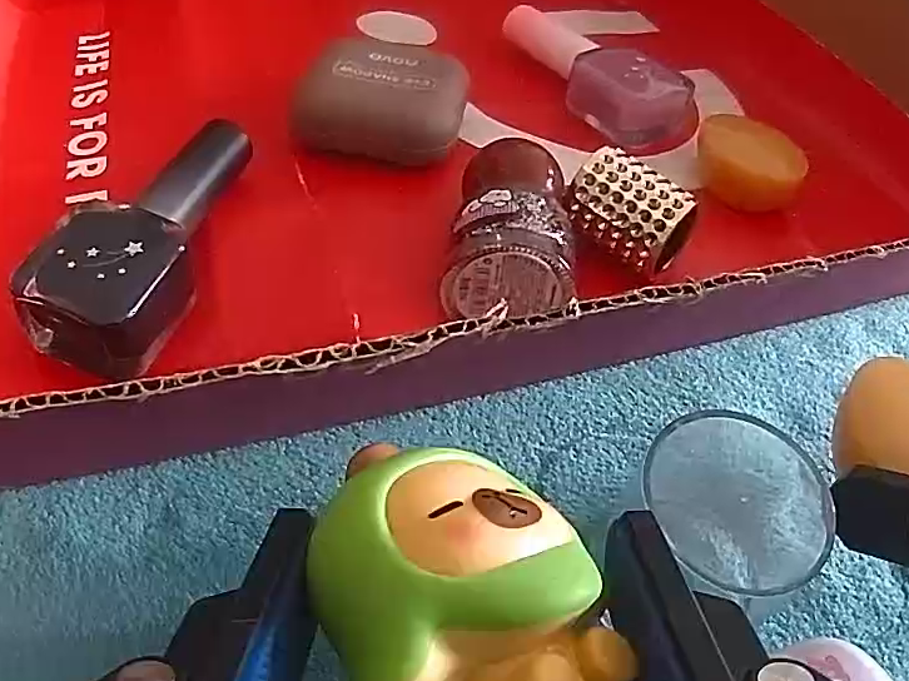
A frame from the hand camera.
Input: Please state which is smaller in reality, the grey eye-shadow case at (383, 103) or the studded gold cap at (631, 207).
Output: studded gold cap
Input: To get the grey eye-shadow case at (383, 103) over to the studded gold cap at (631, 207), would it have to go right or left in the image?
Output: right
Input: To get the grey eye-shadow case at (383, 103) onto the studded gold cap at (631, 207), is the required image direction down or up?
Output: down
